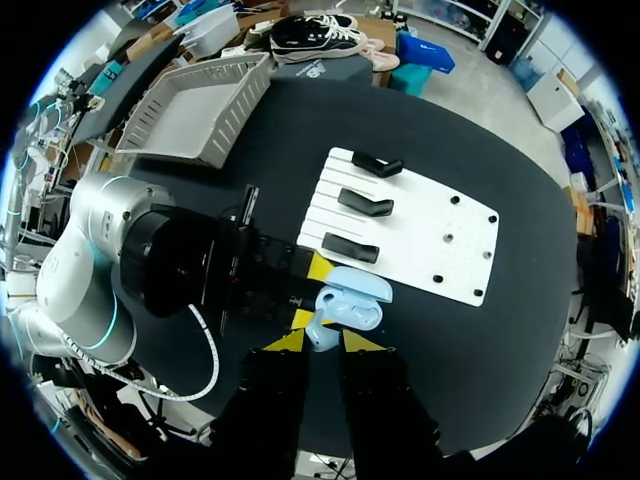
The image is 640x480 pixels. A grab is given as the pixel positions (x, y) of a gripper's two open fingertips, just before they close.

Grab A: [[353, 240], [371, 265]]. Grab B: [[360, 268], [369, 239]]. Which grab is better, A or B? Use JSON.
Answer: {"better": "B", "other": "slips"}

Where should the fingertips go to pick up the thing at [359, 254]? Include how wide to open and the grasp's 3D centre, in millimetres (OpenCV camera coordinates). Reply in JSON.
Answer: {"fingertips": [[350, 266], [356, 234]], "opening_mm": 41, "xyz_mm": [37, -1, 268]}

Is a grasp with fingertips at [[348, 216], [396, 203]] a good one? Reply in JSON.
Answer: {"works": false, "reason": "slips"}

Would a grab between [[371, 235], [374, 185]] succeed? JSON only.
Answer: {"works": true}

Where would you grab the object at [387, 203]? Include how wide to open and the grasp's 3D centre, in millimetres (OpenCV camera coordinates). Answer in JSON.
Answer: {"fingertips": [[358, 221], [367, 193]], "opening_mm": 41, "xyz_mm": [51, -58, 271]}

